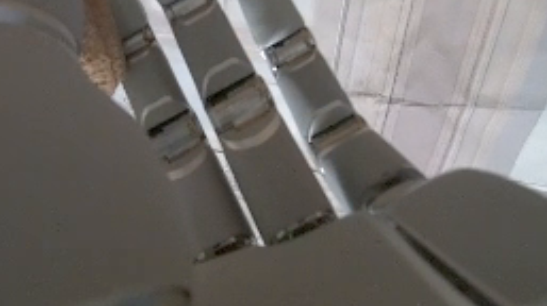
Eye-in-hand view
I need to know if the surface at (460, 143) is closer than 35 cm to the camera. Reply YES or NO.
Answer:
NO
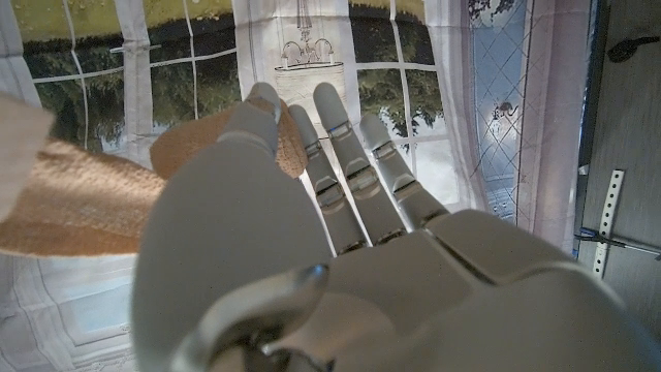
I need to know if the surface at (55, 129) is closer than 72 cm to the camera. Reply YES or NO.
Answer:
YES
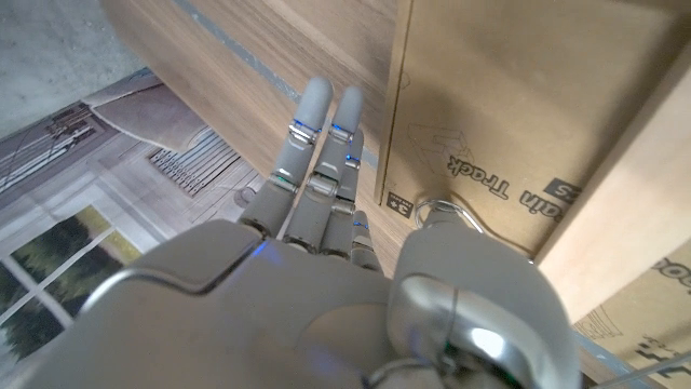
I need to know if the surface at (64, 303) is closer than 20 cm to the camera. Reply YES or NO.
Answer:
NO
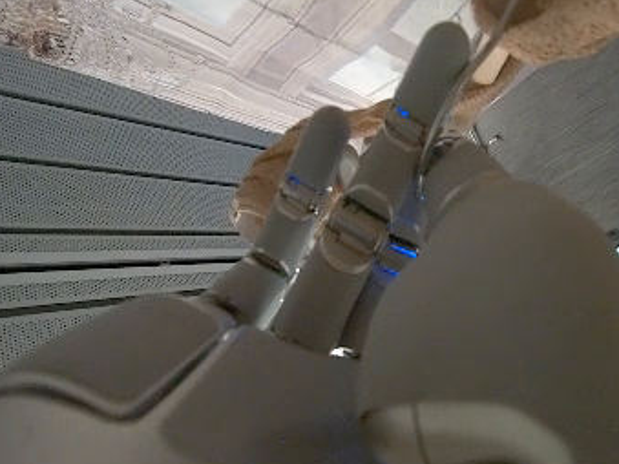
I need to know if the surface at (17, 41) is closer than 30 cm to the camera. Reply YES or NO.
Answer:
NO
